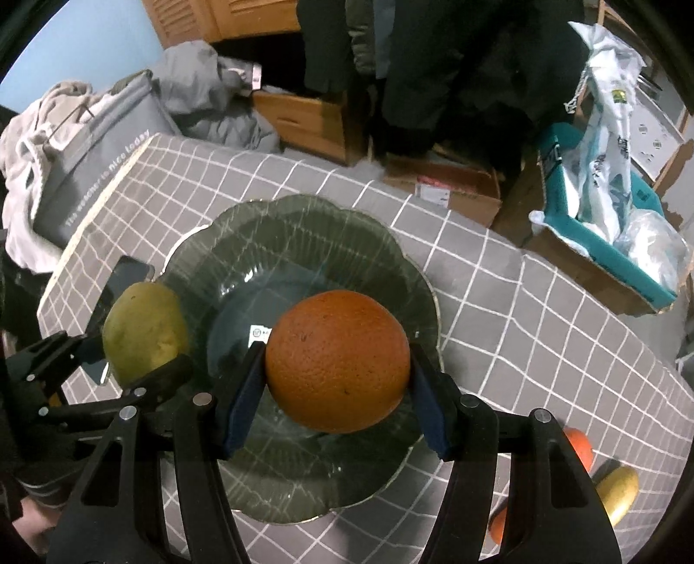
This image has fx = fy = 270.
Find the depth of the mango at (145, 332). 12.6 cm
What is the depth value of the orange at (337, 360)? 8.9 cm
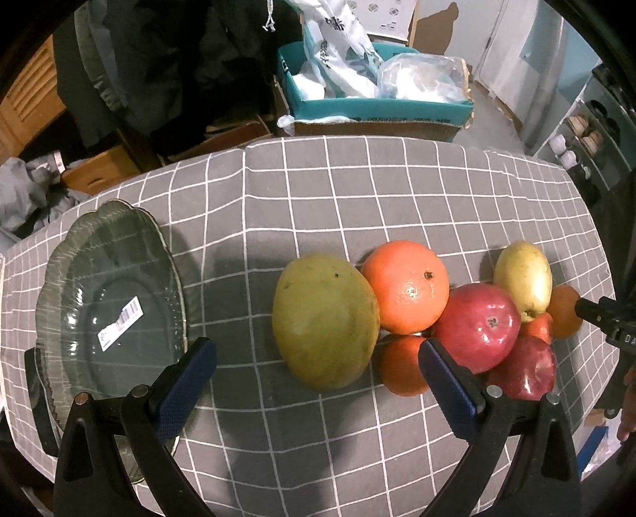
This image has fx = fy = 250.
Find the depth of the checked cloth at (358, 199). 21.5 cm
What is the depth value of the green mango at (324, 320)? 11.2 cm
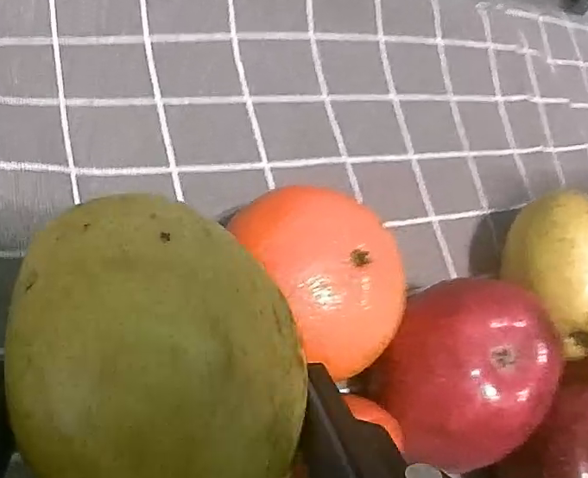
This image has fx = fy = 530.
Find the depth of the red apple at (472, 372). 16.1 cm
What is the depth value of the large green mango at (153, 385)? 7.6 cm
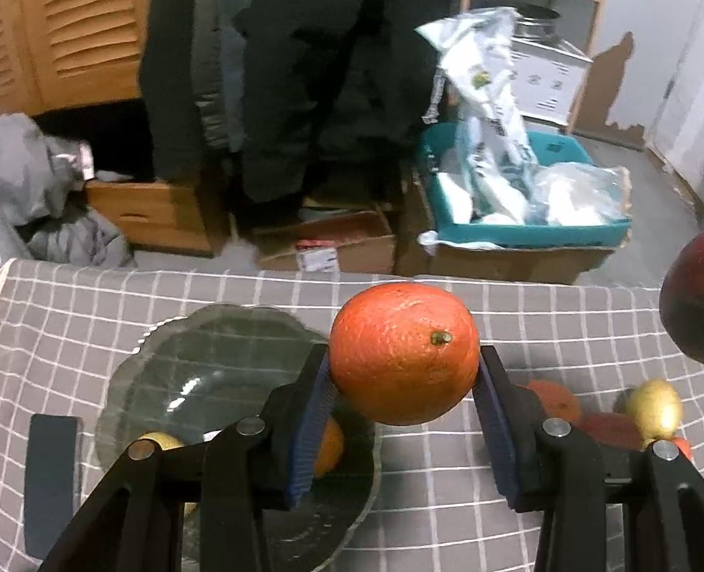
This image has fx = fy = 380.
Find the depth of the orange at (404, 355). 9.3 cm
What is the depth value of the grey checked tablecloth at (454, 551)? 23.6 cm
